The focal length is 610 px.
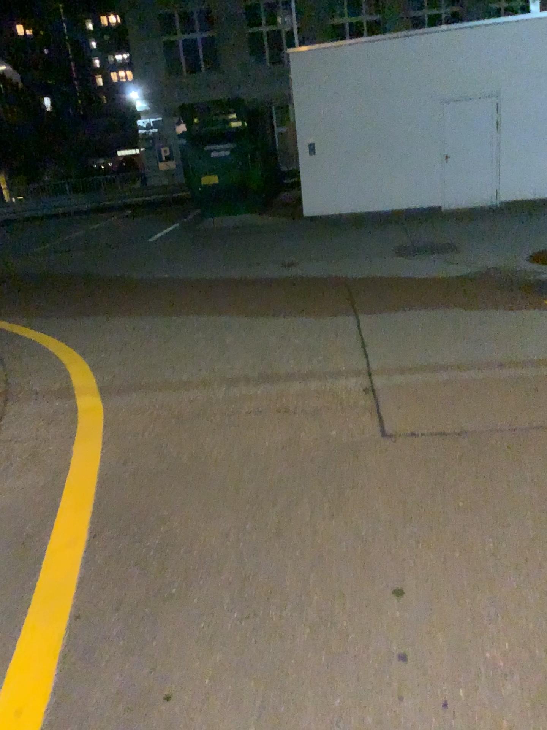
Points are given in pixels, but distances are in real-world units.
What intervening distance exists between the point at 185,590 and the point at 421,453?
129cm

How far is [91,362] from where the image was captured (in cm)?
484

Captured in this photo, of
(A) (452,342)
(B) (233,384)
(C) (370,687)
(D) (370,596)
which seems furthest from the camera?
(A) (452,342)

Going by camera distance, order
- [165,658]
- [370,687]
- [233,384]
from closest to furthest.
[370,687] → [165,658] → [233,384]

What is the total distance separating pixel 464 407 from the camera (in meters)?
3.28

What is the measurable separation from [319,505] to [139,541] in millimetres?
745

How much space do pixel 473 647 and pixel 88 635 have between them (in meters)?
1.21

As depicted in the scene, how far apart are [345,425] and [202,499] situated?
0.93m

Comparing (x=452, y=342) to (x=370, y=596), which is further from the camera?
(x=452, y=342)

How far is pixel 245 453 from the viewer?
3.05 metres

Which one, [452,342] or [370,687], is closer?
[370,687]

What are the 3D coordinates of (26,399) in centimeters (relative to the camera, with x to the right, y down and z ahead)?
(-173, 30, 425)

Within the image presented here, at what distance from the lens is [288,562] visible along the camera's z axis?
2209 millimetres

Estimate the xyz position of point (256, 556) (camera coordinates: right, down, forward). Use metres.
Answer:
(-0.06, 0.74, 2.26)

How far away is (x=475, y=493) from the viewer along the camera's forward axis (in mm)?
2475

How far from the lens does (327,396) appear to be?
3.64 meters

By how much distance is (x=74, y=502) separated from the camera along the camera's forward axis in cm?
280

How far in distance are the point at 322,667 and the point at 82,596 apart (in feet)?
3.03

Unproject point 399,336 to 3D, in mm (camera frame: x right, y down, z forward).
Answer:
(980, -159, 4695)

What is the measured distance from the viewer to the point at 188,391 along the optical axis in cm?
402

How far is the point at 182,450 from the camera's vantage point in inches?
125

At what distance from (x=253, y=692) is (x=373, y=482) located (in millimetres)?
1145
